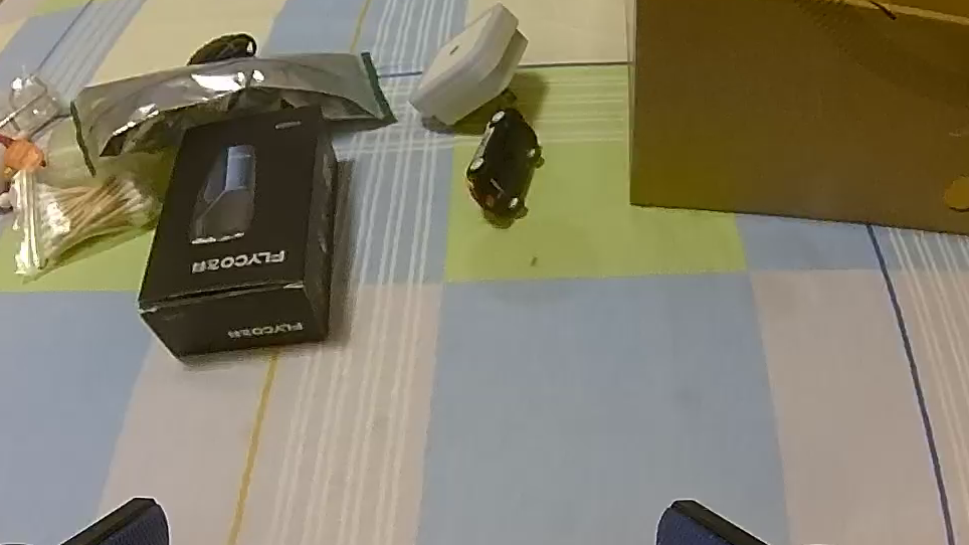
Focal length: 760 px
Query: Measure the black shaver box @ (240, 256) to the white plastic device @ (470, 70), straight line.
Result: 15.7 centimeters
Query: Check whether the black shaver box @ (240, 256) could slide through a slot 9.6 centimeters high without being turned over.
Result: yep
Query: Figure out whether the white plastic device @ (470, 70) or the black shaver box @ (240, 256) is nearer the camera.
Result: the black shaver box
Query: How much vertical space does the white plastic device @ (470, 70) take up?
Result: 5.1 centimeters
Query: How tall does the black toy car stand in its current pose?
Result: 2.6 centimeters
